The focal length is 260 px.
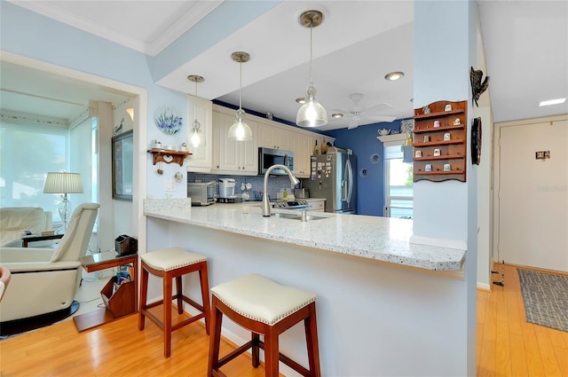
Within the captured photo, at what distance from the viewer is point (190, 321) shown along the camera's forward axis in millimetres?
1896

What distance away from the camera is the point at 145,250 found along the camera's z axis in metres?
2.52

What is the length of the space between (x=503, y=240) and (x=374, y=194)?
209 centimetres

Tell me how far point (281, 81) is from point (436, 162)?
2354 millimetres

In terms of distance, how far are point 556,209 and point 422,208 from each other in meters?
4.16

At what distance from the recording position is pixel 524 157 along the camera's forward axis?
3.90m

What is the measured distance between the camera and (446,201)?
1.09m

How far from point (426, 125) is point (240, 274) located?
1.52 metres

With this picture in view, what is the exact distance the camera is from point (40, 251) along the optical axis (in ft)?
8.78

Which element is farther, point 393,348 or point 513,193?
point 513,193

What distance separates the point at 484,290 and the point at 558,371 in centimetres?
136

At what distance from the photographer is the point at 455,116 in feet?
3.50

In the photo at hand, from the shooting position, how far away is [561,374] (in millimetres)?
1699

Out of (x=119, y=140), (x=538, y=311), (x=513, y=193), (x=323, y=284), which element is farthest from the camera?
(x=513, y=193)

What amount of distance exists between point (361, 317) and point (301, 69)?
2.39 m

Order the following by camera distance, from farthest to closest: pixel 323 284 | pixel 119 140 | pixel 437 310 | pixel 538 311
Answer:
pixel 119 140 → pixel 538 311 → pixel 323 284 → pixel 437 310

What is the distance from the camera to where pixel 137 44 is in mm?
2316

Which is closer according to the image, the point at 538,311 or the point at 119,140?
the point at 538,311

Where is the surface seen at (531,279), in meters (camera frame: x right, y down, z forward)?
(3.26, 1.21, 3.38)

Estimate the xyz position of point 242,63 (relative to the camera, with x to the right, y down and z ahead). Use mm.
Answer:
(-329, -997, 2043)

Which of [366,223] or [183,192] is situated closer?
[366,223]

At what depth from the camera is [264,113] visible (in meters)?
4.39

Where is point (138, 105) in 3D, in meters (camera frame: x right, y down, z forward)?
(-1.39, -0.79, 2.44)
